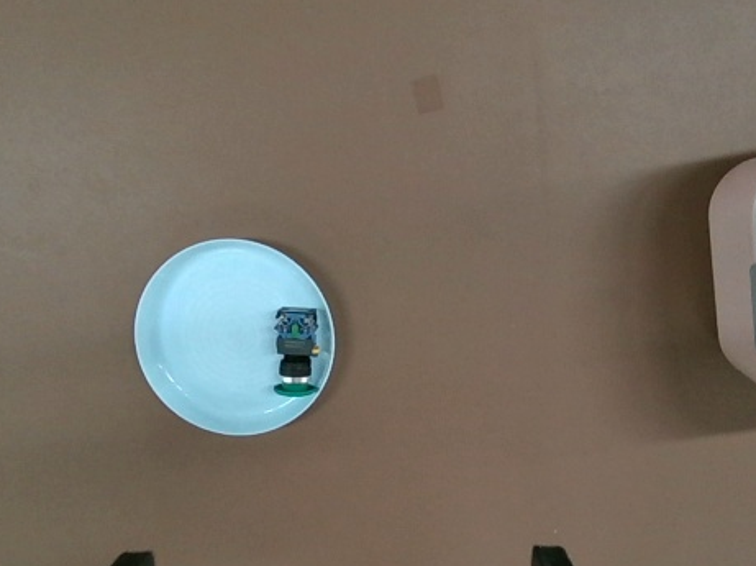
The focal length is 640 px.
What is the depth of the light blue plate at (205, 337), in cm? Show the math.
True span ≈ 18.2 cm
Edges: (235, 240), (235, 433)
Apparent span = 433 - 240 = 193 px
Depth = focal length · true span / apparent span = 640 · 18.2 / 193 = 60.4 cm
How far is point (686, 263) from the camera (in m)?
0.57
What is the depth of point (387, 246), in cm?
57.7
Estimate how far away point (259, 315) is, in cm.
59.2
